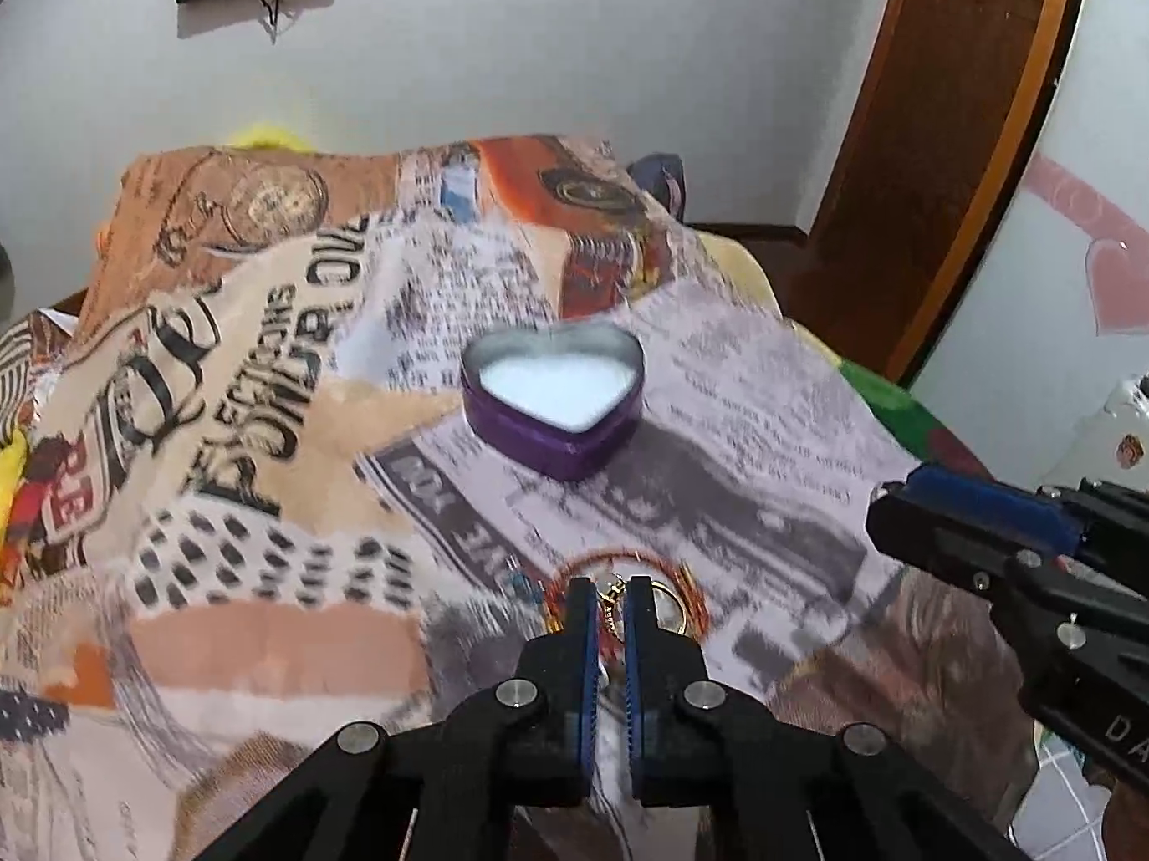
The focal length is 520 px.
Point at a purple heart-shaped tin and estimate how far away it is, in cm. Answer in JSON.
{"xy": [554, 394], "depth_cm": 26.8}
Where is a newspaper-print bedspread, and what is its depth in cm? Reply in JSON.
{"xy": [266, 534], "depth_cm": 17.2}
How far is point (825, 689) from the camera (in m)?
0.172
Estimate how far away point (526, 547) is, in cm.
21.8
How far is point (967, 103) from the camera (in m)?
1.108
